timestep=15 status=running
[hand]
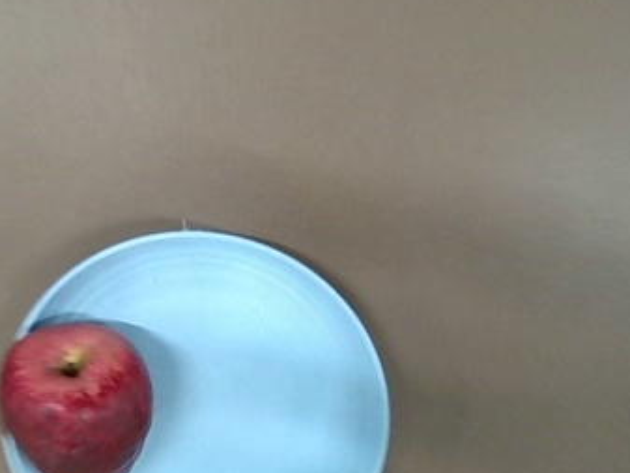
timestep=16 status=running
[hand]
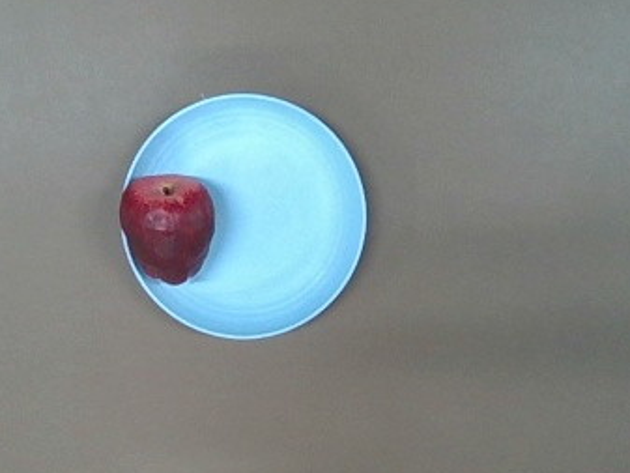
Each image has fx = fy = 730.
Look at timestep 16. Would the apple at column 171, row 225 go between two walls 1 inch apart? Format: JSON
{"estimate": false}
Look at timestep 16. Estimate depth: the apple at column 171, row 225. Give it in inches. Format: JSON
{"estimate_in": 21.6}
